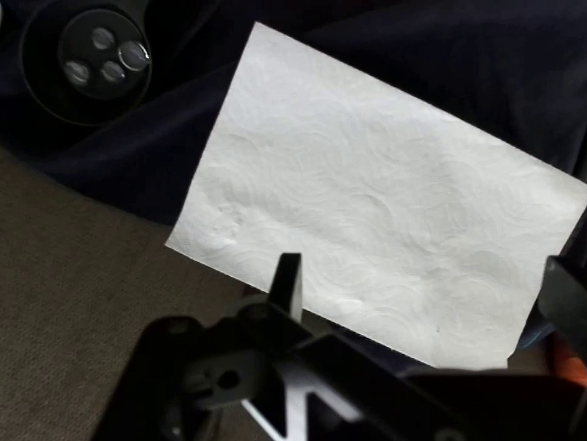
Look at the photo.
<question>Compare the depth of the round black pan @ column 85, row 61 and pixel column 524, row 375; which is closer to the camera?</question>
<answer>That's pixel column 524, row 375.</answer>
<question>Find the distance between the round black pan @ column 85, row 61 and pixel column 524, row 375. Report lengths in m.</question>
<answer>Best guess: 0.33 m.</answer>
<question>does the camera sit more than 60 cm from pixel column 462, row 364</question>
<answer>no</answer>
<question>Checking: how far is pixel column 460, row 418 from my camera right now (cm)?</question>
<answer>It's about 7 cm away.</answer>
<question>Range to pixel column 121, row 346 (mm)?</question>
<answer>369 mm.</answer>
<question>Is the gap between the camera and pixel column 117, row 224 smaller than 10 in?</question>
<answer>no</answer>
